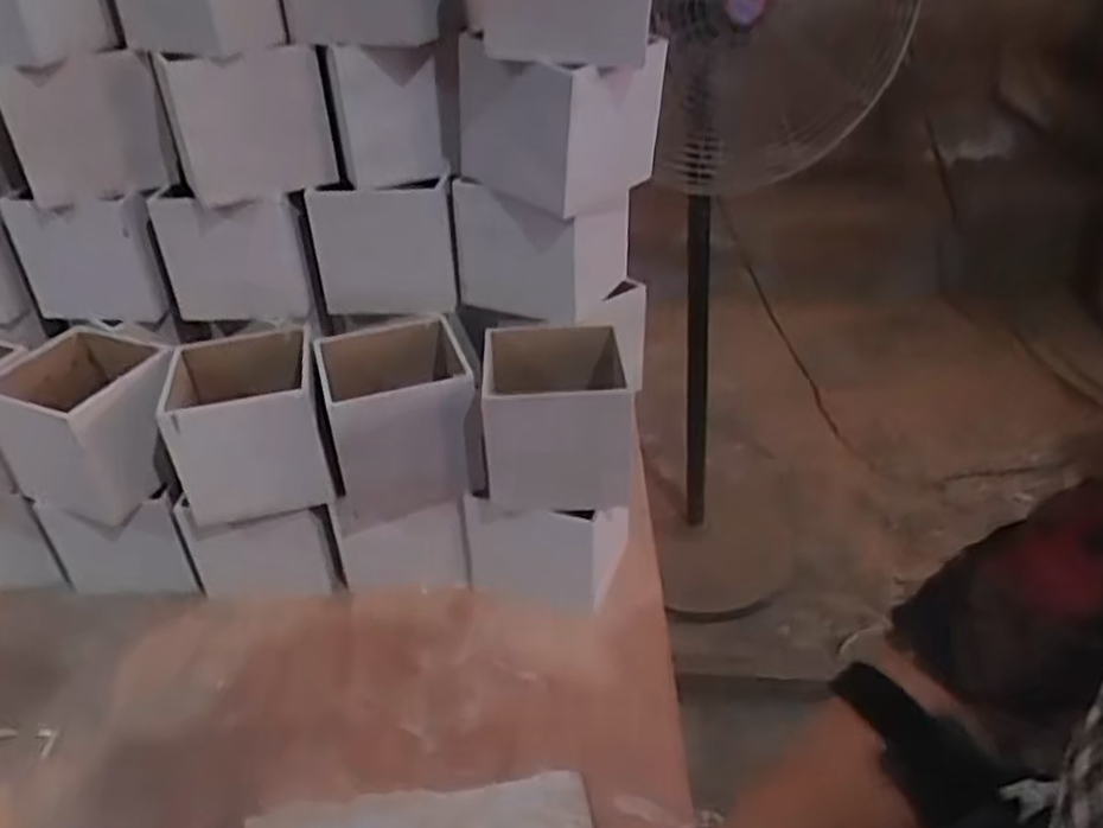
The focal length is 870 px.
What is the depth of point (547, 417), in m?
0.65
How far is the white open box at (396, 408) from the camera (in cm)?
72.2
